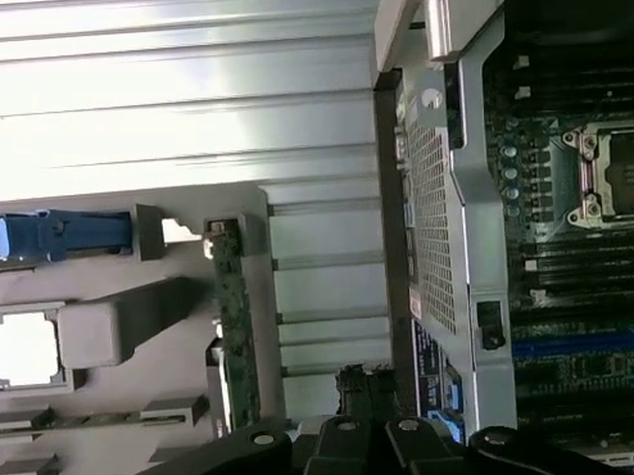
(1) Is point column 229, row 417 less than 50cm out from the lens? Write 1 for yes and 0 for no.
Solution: 1
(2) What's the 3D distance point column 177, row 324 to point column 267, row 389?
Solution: 8.1cm
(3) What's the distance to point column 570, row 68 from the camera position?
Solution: 33.9cm
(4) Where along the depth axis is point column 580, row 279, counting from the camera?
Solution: 34.3cm
